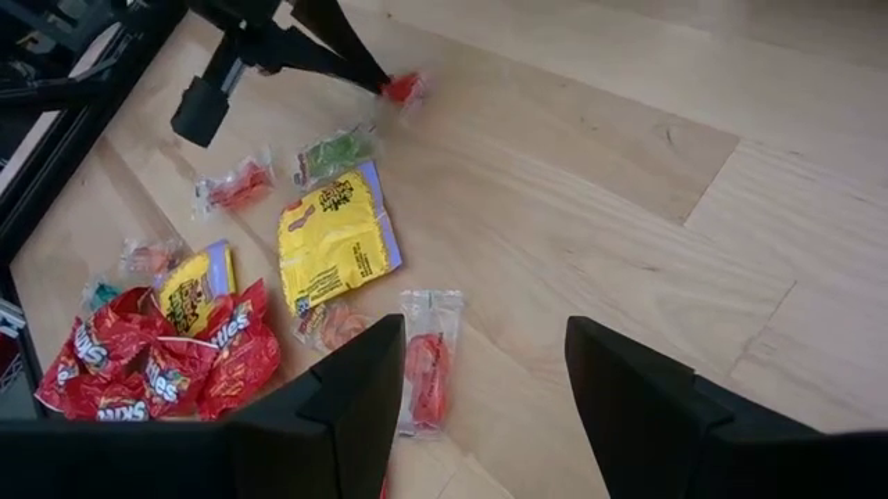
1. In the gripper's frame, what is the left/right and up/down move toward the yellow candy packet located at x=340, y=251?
Left 7.2 cm; down 3.7 cm
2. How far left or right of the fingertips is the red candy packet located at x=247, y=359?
Left 13.0 cm
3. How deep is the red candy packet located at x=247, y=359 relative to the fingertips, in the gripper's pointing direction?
13.5 cm
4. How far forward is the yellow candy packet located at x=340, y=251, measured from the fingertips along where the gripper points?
15.3 cm
